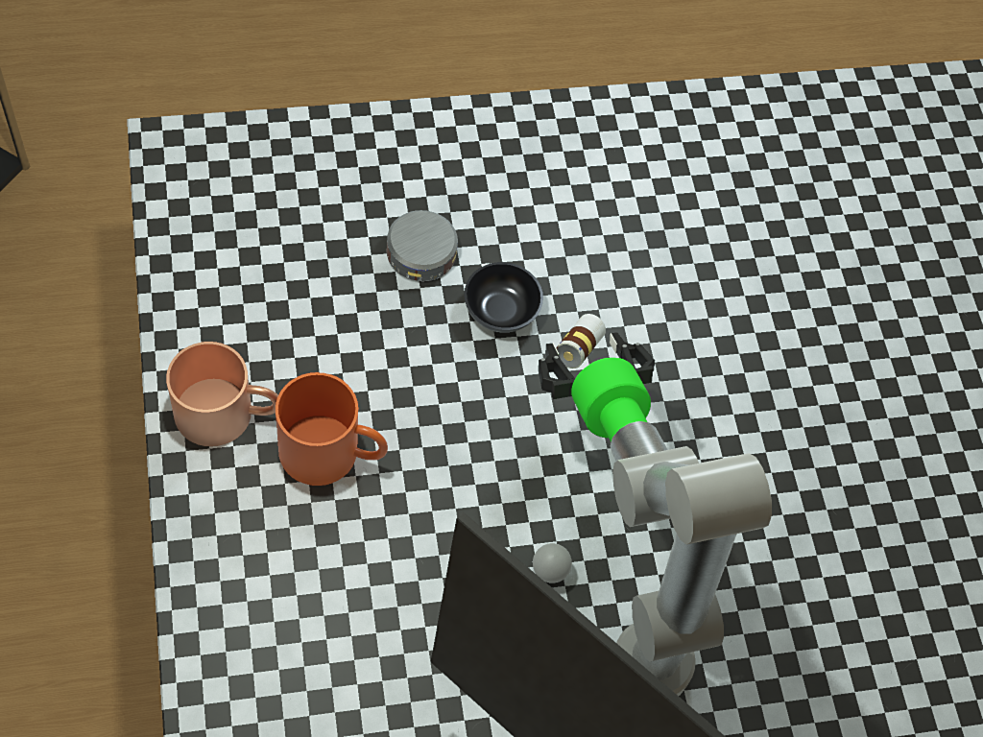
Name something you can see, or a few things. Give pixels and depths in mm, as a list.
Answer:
- mug [321, 421]: 1709 mm
- battery [581, 341]: 1619 mm

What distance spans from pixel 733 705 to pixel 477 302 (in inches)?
21.83

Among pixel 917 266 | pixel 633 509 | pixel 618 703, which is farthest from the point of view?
pixel 917 266

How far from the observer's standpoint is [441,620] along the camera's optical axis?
1.363 m

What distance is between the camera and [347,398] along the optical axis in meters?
1.641

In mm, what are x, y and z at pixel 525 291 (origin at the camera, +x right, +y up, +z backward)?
(41, 93, -1808)

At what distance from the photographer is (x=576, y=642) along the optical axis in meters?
1.160

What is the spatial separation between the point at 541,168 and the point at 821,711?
2.463ft

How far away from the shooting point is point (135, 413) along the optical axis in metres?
2.510

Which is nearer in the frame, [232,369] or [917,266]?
[232,369]

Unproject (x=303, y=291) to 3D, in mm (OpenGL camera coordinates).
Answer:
(-224, 92, -1794)

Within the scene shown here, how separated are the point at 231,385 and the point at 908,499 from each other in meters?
0.790

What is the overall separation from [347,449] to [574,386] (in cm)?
26.0

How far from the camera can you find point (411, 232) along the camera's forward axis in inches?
71.08

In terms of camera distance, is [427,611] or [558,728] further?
[427,611]

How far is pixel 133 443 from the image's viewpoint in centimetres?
248.3

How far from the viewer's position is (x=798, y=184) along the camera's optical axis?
1937 millimetres

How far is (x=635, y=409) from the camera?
152.3cm
